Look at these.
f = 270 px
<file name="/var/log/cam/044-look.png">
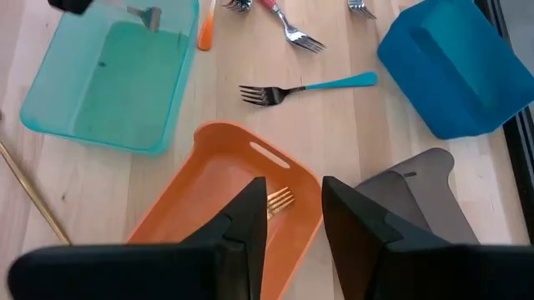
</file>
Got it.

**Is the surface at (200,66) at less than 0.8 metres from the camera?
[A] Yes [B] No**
A

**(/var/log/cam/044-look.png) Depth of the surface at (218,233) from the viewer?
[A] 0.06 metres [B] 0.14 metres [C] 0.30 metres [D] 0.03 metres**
A

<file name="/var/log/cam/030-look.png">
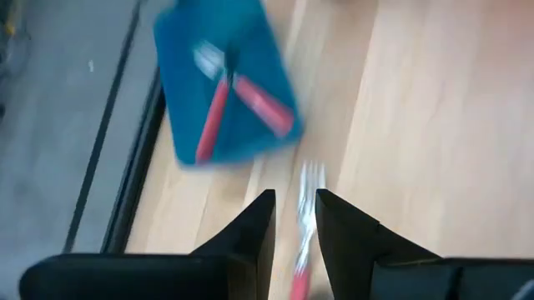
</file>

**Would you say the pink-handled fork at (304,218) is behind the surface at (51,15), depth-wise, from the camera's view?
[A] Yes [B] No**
B

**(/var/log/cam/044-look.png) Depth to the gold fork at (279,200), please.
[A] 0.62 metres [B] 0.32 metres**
B

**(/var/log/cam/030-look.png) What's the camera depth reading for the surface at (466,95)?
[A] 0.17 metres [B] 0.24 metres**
B

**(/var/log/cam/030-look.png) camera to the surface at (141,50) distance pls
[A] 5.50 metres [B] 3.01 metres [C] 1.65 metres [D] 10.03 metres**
C

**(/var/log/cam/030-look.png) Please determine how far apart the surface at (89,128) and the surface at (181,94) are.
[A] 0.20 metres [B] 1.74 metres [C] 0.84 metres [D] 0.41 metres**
B

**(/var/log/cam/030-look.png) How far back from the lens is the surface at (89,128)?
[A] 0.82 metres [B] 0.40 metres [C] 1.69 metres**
C

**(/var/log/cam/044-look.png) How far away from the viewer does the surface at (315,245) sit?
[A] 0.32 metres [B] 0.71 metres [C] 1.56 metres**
A

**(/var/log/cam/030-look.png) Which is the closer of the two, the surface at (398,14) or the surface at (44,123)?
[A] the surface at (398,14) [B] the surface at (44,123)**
A

